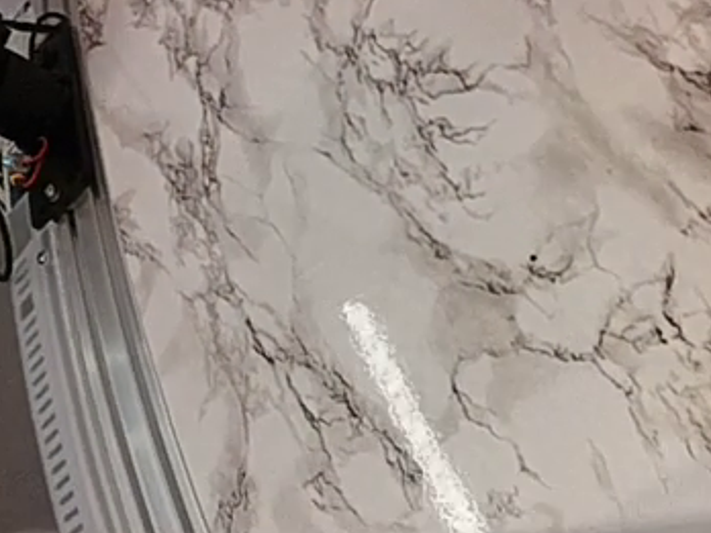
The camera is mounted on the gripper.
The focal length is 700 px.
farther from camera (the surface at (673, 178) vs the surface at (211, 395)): surface at (211, 395)
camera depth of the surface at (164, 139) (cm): 43.7
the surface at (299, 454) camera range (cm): 31.7
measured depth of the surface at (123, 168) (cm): 45.4
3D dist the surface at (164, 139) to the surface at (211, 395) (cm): 17.4
